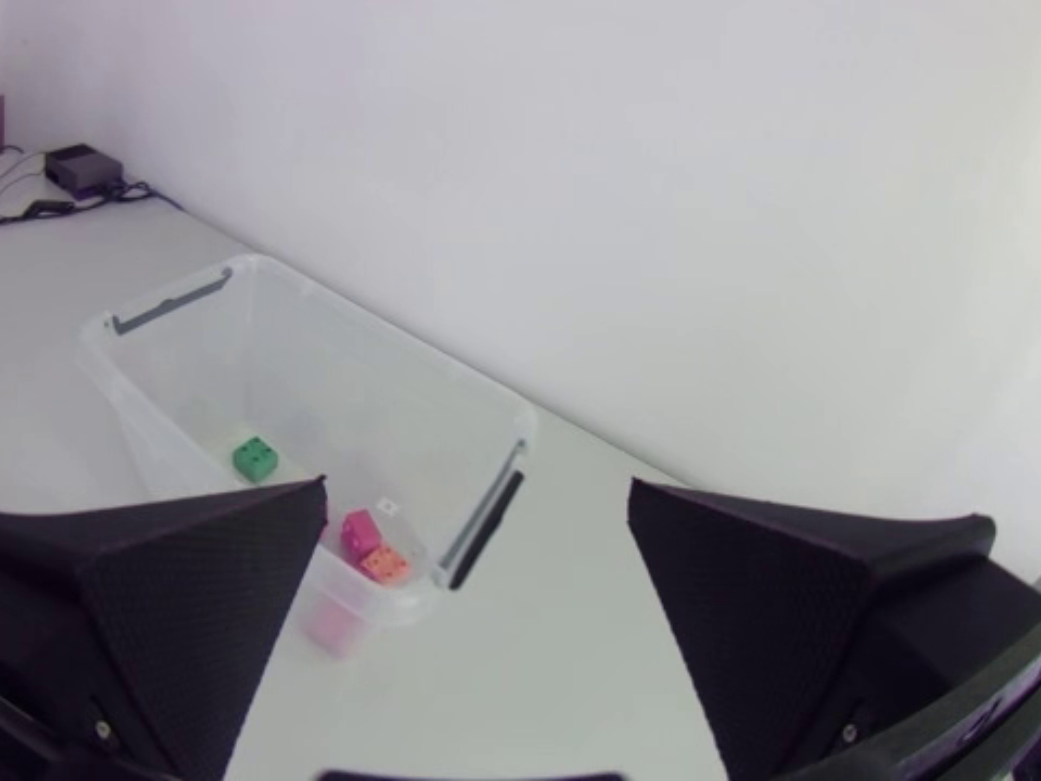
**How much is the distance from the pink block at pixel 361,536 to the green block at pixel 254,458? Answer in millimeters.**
Straight line: 124 mm.

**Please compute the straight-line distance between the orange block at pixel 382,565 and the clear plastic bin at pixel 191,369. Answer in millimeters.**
approx 229 mm

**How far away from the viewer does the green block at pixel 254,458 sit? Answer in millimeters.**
About 406 mm.

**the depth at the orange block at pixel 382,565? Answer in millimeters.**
Approximately 367 mm.

